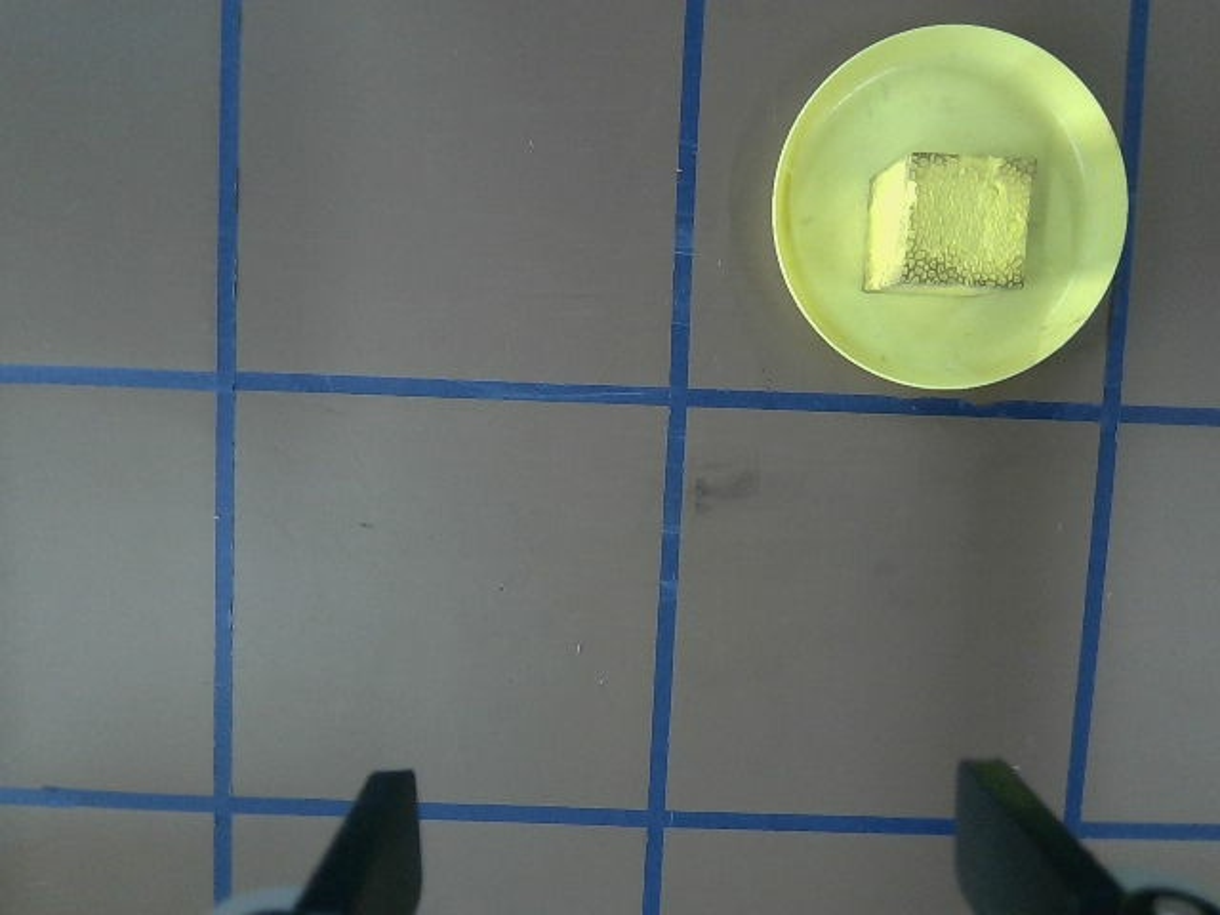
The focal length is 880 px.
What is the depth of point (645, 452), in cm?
48.0
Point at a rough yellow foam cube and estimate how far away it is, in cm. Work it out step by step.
Position in the image: (946, 214)
Edges: (867, 219), (1025, 229)
Apparent size = √((1025 − 867)² + (229 − 219)²) = 158 px
Actual size ≈ 7.8 cm
Distance from the camera = focal length × actual size ÷ apparent size = 880 × 7.8 ÷ 158 = 43.4 cm
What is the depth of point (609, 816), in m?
0.50
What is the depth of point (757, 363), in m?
0.48
